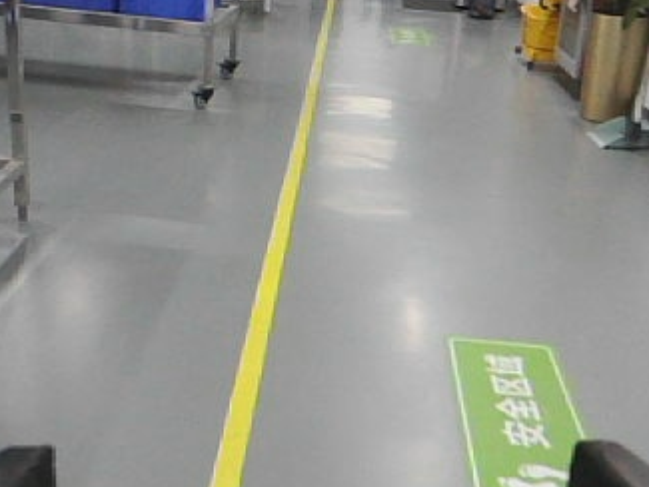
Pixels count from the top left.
Prompt: What depth does the camera see the point at (480, 336) at?
Response: 2.62 meters

Prompt: Depth of the point at (528, 290) from the viewer?
Response: 2.94 meters

Prompt: Distance from camera to the point at (528, 220): does it exceed 7 meters? Yes or no?
Response: no

Prompt: From where the camera stands, is the point at (106, 158) or the point at (116, 230) closer?
Response: the point at (116, 230)

Prompt: Camera distance of the point at (626, 180)?
Response: 4.11 meters

